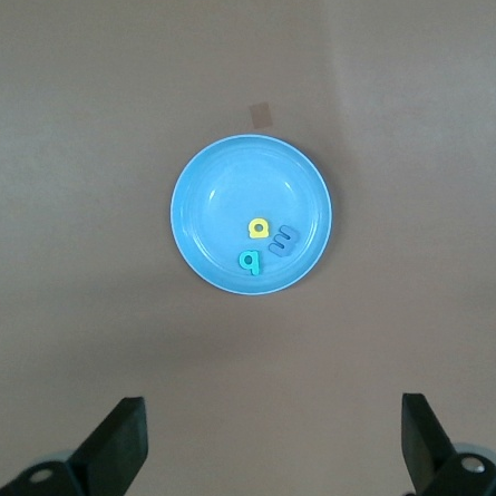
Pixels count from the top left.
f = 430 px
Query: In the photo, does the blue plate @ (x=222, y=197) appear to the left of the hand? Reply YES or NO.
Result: YES
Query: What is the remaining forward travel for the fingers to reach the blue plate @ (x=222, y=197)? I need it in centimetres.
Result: That'd be 39 centimeters.
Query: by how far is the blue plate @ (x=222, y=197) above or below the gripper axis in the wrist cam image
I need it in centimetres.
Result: Roughly 8 centimeters up.
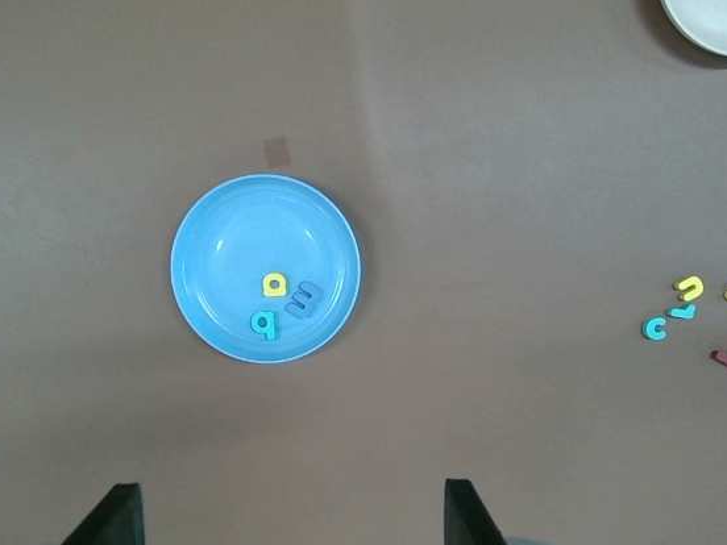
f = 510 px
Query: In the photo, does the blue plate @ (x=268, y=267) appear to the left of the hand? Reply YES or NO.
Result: YES
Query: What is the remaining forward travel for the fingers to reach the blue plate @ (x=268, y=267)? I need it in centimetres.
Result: That'd be 39 centimeters.
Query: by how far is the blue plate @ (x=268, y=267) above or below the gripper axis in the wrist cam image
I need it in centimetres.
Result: Roughly 6 centimeters up.
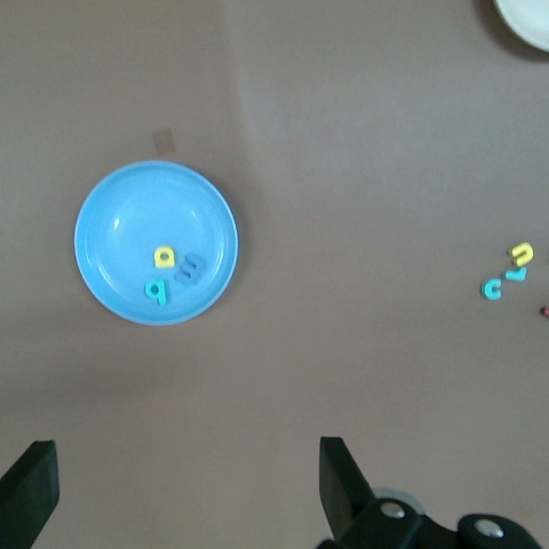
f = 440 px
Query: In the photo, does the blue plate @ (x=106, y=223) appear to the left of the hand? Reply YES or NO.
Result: YES
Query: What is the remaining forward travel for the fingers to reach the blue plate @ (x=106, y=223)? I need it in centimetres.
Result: That'd be 39 centimeters.
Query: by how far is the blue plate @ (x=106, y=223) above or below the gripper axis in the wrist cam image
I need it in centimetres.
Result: Roughly 10 centimeters up.
